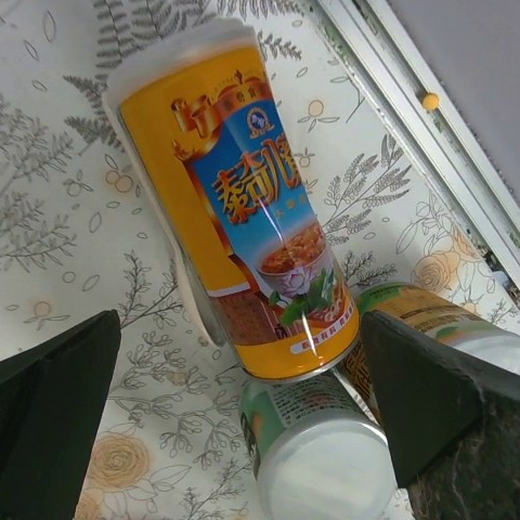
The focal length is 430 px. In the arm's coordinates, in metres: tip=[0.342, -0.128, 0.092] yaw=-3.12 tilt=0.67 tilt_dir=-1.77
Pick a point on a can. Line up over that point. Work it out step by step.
Can: pixel (194, 114)
Where the gripper would land: (230, 295)
Error right in the image ≈ -0.013 m
Error up in the image ≈ 0.070 m
Image right, in the arm's axes = (cos(yaw), sin(yaw)) = (cos(-3.12), sin(-3.12)) = (-1.000, -0.022)
Image up, in the arm's axes = (-sin(yaw), cos(yaw)) = (0.022, -1.000)
Move = error right × image right + error up × image up = -0.013 × (-1.000, -0.022) + 0.070 × (0.022, -1.000) = (0.015, -0.070) m
New position = tip + move = (0.342, -0.128) + (0.015, -0.070) = (0.357, -0.198) m
Distance to move = √(0.015² + (-0.070)²) = 0.072 m
Lined up before moving (within 0.02 m)? 0.072 ≥ 0.02, so no
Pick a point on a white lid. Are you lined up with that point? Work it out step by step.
White lid: pixel (187, 48)
Where the gripper would land: (230, 295)
Error right in the image ≈ -0.015 m
Error up in the image ≈ 0.091 m
Image right, in the arm's axes = (cos(yaw), sin(yaw)) = (cos(-3.12), sin(-3.12)) = (-1.000, -0.022)
Image up, in the arm's axes = (-sin(yaw), cos(yaw)) = (0.022, -1.000)
Move = error right × image right + error up × image up = -0.015 × (-1.000, -0.022) + 0.091 × (0.022, -1.000) = (0.017, -0.091) m
New position = tip + move = (0.342, -0.128) + (0.017, -0.091) = (0.359, -0.219) m
Distance to move = √(0.017² + (-0.091)²) = 0.093 m
Lined up (within 0.02 m)? 0.093 ≥ 0.02, so no
